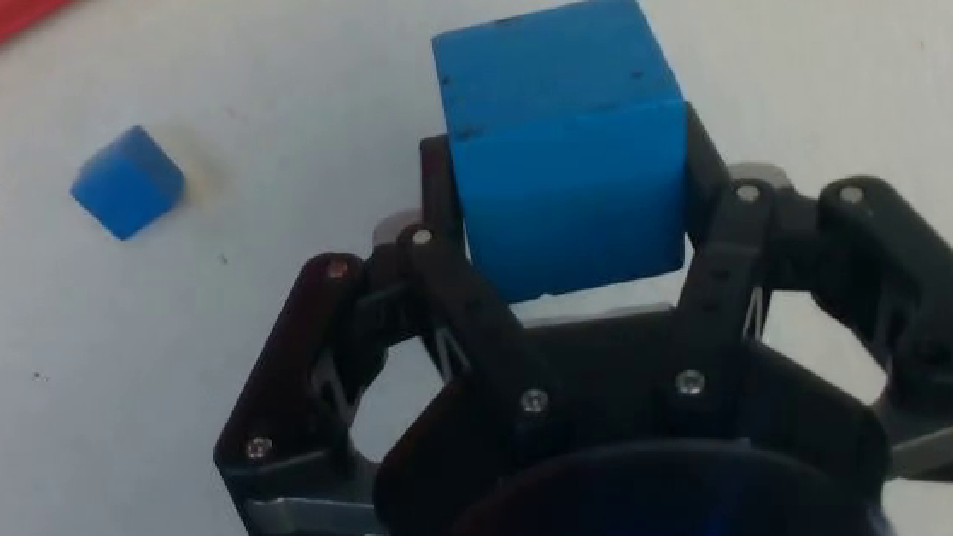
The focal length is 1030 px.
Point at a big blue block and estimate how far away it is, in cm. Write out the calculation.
Pixel: (542, 226)
Edges: (454, 171), (683, 125)
Size in the image = √((683 - 454)² + (171 - 125)²) = 234 px
Physical size ≈ 4.3 cm
Distance from the camera = focal length · physical size / size in the image = 1030 · 4.3 / 234 = 18.9 cm
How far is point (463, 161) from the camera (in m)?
0.20
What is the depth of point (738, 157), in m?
0.43
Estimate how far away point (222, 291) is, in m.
0.47
